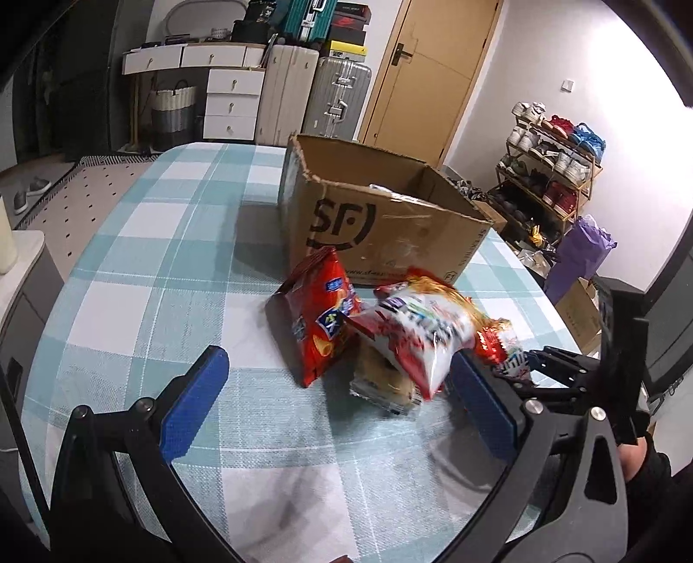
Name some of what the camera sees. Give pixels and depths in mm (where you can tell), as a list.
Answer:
- small clear-wrapped packet (380, 381)
- red chip bag (322, 323): 220 mm
- desk (143, 243): 284 mm
- open cardboard box (389, 225): 265 mm

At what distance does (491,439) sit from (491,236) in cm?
63.7

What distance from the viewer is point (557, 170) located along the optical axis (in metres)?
1.457

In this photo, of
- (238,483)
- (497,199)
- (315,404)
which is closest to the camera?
(238,483)

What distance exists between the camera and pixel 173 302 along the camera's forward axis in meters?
0.238

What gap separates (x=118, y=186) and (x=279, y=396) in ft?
6.134

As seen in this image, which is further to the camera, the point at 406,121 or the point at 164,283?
the point at 406,121

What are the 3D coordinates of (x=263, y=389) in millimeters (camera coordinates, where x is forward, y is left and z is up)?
(203, 64, -96)

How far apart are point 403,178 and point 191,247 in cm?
35.5

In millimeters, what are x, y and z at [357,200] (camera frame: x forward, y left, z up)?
(240, -16, 70)

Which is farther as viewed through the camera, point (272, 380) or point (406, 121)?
point (406, 121)

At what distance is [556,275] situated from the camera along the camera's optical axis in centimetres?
150.7

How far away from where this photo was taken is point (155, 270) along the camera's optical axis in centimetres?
26.0

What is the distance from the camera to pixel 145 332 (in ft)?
0.667

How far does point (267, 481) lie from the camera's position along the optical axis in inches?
5.81

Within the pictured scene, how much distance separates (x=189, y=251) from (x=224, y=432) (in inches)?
8.76

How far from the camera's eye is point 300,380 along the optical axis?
0.218 metres

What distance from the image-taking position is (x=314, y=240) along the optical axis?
0.262 meters
